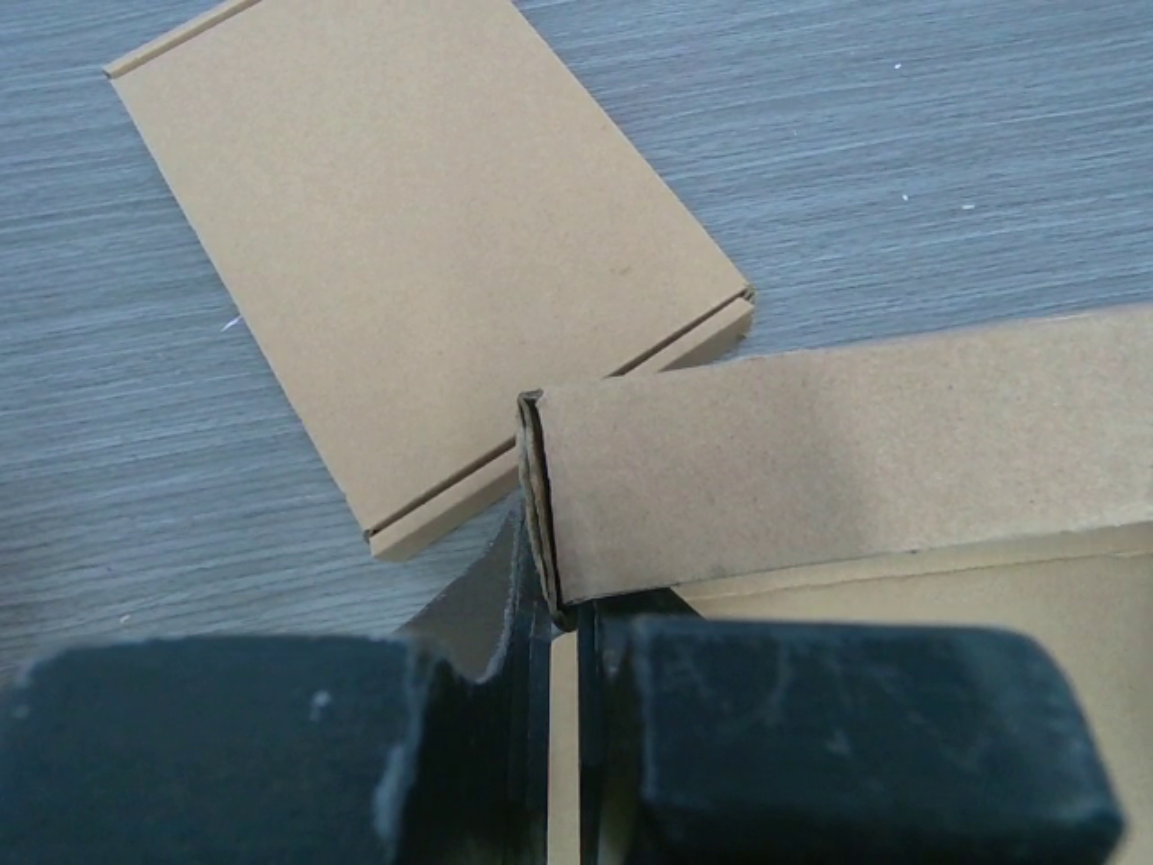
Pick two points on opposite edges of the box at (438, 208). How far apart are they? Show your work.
Real size ≈ 13.0 cm
Edges: (245, 317), (607, 115)
Apparent size = sqrt((607 - 245)^2 + (317 - 115)^2) = 415 px
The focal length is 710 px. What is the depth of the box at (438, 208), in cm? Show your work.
Depth = focal length * real size / apparent size = 710 * 13.0 / 415 = 22.2 cm
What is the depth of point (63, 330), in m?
0.251
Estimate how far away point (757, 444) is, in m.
0.095
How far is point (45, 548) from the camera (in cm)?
22.8
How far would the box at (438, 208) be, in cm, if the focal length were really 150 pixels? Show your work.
Depth = focal length * real size / apparent size = 150 * 13.0 / 415 = 4.7 cm
